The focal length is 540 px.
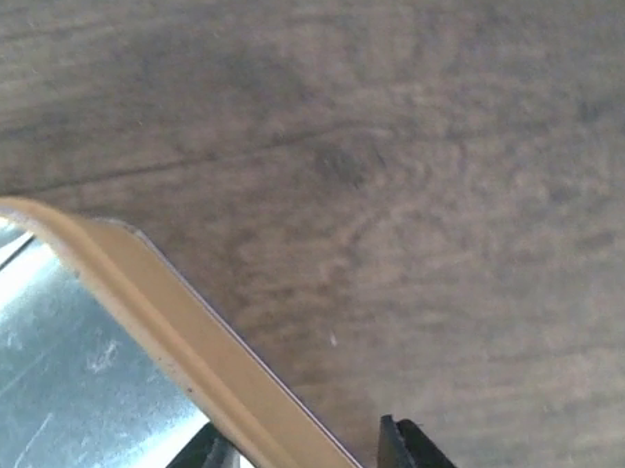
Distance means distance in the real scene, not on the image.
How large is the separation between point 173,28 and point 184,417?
98 millimetres

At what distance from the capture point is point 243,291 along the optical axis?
139 millimetres

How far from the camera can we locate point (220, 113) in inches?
5.54

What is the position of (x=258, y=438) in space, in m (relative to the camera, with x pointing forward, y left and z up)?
(0.083, 0.008, -0.032)

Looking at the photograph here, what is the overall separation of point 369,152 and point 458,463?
0.086 metres

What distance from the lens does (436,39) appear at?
0.145m

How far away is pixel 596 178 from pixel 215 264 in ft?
0.341

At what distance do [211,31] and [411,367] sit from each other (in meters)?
0.102

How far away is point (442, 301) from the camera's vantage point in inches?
5.61

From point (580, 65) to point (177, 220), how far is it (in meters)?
0.115

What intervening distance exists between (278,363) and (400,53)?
88mm

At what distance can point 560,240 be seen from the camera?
14.5 centimetres

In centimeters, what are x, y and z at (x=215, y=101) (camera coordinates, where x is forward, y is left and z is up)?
(14.1, 2.5, 3.4)

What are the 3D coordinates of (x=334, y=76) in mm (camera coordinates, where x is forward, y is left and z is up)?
(143, -6, 41)

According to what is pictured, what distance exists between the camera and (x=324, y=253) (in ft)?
0.463

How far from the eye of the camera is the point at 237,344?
0.134 metres

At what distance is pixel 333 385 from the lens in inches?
5.51

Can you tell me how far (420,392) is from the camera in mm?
141
